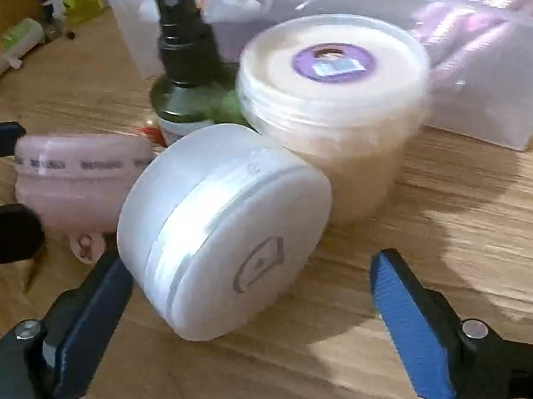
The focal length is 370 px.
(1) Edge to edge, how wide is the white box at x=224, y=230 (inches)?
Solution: 2.2
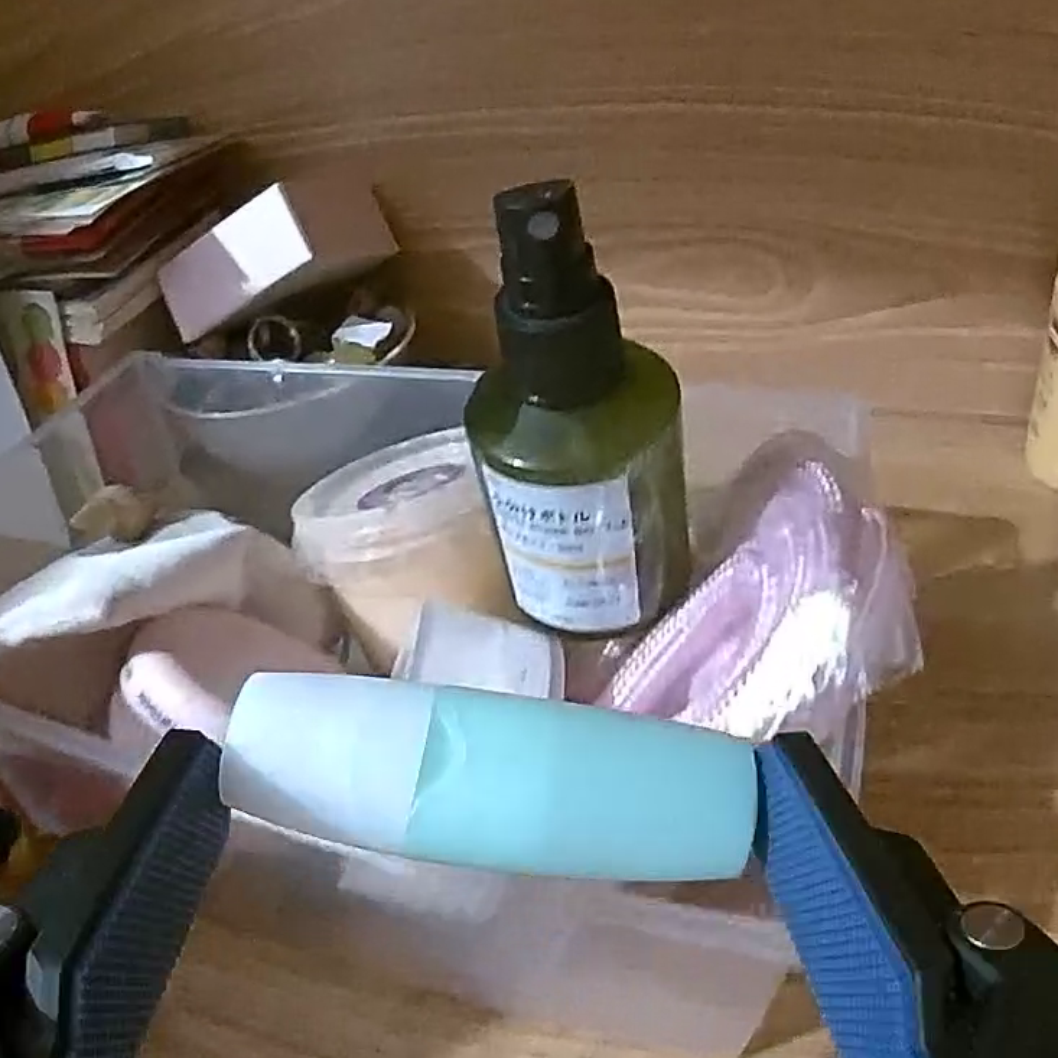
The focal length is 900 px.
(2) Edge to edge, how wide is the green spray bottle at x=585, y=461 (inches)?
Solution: 1.6
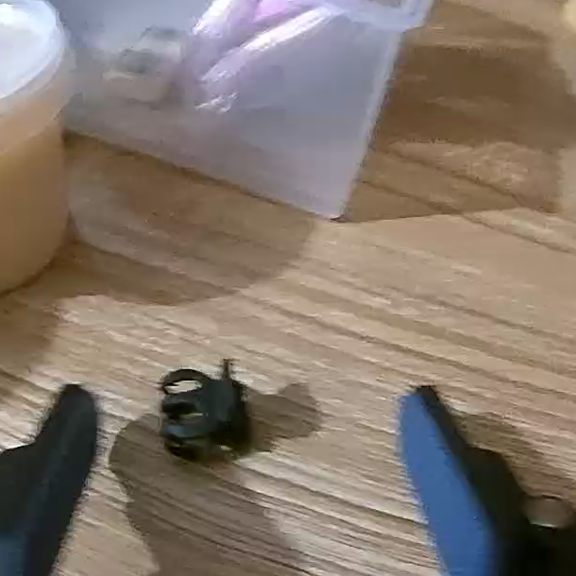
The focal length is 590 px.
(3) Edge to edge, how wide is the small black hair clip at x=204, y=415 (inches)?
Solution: 0.8
